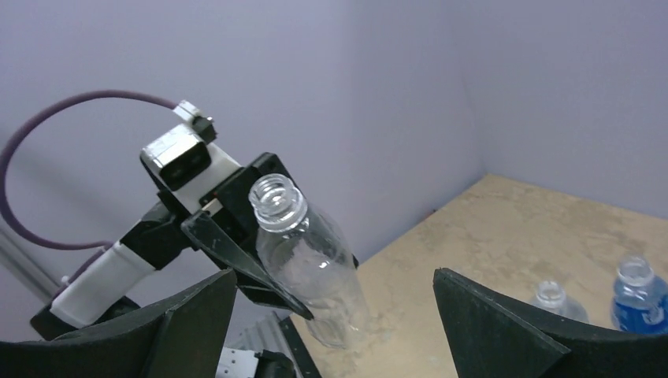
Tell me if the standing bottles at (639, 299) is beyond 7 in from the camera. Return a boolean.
True
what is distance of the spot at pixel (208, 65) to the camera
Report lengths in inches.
Around 26.2 in.
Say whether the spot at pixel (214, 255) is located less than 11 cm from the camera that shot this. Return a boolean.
False
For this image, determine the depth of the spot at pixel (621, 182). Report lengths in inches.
It's 27.3 in away.
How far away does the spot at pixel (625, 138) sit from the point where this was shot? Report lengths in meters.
Approximately 0.642 m.
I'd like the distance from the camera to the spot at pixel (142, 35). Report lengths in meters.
Looks like 0.609 m.
